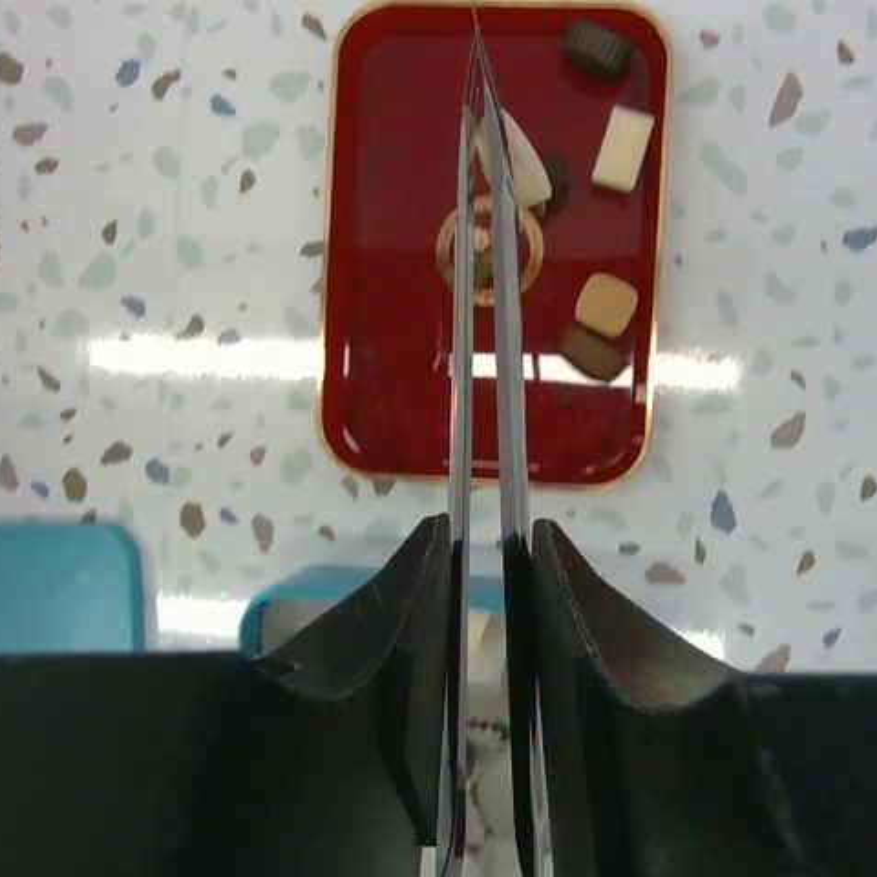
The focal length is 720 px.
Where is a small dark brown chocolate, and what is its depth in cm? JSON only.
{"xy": [591, 46], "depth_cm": 34.8}
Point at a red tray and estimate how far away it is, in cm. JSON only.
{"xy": [401, 63], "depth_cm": 37.2}
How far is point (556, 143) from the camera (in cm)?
36.7
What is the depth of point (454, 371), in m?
0.373
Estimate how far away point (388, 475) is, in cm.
36.6
